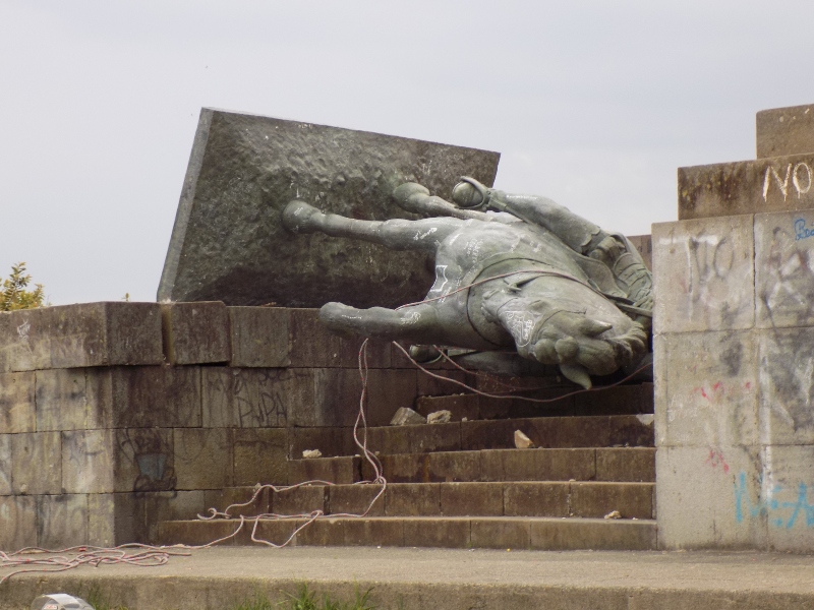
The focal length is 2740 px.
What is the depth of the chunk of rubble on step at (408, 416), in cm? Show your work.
Edges: (390, 421), (426, 421)
Actual size: about 25.9 cm
Size in the image = 426 - 390 = 36 px
Depth = focal length * actual size / size in the image = 2740 * 25.9 / 36 = 1971.3 cm
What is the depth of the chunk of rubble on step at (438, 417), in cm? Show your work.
Edges: (426, 417), (451, 415)
Actual size: about 17.8 cm
Size in the image = sqrt((451 - 426)^2 + (417 - 415)^2) = 25 px
Depth = focal length * actual size / size in the image = 2740 * 17.8 / 25 = 1950.9 cm
